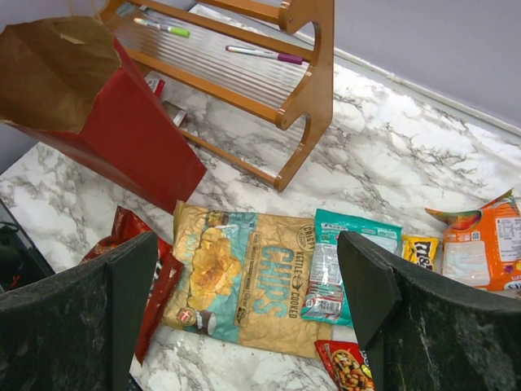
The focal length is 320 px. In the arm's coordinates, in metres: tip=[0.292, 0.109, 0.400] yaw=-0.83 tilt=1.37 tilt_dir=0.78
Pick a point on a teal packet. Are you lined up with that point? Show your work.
Teal packet: pixel (326, 305)
Where the gripper would land if it went straight down: (301, 323)
Offset right in the image ≈ 0.040 m
Offset up in the image ≈ 0.020 m
Image right, in the arm's axes = (cos(yaw), sin(yaw)) = (cos(-0.83), sin(-0.83)) = (0.675, -0.738)
Image up, in the arm's axes = (-sin(yaw), cos(yaw)) = (0.738, 0.675)
Move = offset right × image right + offset up × image up = 0.040 × (0.675, -0.738) + 0.020 × (0.738, 0.675) = (0.042, -0.016) m
New position = tip + move = (0.292, 0.109) + (0.042, -0.016) = (0.334, 0.093) m
Length of the move = √(0.042² + (-0.016)²) = 0.045 m
Lined up (within 0.02 m)? 0.045 ≥ 0.02, so no
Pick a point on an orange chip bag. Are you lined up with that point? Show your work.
Orange chip bag: pixel (482, 238)
Where the gripper would land if it went straight down: (301, 323)
Offset right in the image ≈ 0.264 m
Offset up in the image ≈ 0.096 m
Image right, in the arm's axes = (cos(yaw), sin(yaw)) = (cos(-0.83), sin(-0.83)) = (0.675, -0.738)
Image up, in the arm's axes = (-sin(yaw), cos(yaw)) = (0.738, 0.675)
Move = offset right × image right + offset up × image up = 0.264 × (0.675, -0.738) + 0.096 × (0.738, 0.675) = (0.249, -0.130) m
New position = tip + move = (0.292, 0.109) + (0.249, -0.130) = (0.541, -0.021) m
Length of the move = √(0.249² + (-0.130)²) = 0.281 m
Lined up (within 0.02 m)? 0.281 ≥ 0.02, so no
